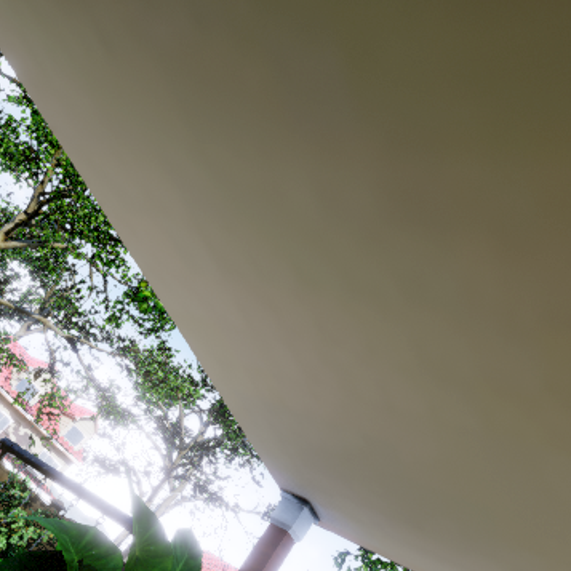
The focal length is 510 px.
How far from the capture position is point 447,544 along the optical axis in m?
2.05

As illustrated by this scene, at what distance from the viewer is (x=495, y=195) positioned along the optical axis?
96 cm

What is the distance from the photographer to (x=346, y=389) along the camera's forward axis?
172 cm

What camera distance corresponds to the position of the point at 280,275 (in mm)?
1525

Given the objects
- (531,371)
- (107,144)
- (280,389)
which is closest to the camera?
(531,371)

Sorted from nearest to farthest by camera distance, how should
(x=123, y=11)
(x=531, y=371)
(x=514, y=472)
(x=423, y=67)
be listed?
(x=423, y=67) → (x=531, y=371) → (x=123, y=11) → (x=514, y=472)

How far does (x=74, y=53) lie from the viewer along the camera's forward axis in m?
1.45

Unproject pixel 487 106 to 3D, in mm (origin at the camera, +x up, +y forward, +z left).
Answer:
(294, 874, -341)

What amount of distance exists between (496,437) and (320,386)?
2.09 feet

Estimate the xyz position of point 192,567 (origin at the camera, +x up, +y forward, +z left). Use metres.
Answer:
(-1.29, 2.23, 0.42)

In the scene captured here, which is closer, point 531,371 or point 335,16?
point 335,16

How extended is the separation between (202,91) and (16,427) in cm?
3736

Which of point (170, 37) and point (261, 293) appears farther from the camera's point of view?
point (261, 293)

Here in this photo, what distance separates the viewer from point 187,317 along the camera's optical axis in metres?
2.08

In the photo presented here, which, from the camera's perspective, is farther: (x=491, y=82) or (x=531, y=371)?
(x=531, y=371)

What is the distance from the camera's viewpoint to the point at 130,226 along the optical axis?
6.13 ft

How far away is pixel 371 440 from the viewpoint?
6.05 ft

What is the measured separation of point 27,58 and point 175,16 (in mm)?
645

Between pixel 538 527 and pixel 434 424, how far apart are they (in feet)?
1.71

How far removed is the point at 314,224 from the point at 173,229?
1.94ft

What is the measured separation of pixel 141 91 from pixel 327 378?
1.01 metres

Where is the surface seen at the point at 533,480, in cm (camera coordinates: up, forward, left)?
(-59, 142, -75)

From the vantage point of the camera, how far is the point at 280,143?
1.21 meters
